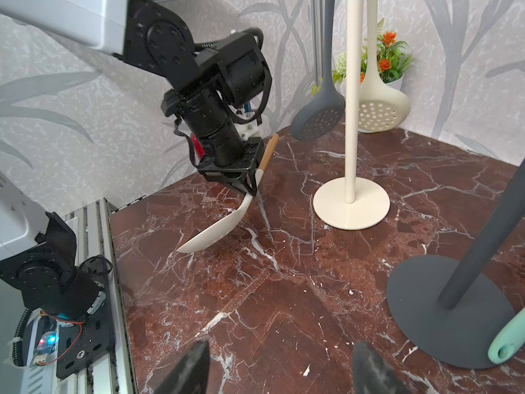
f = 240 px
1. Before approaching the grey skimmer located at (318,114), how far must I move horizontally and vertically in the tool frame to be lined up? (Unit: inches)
Go 2.4 inches to the right and 2.0 inches up.
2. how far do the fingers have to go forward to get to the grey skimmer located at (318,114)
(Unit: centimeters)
34.8 centimeters in the pointing direction.
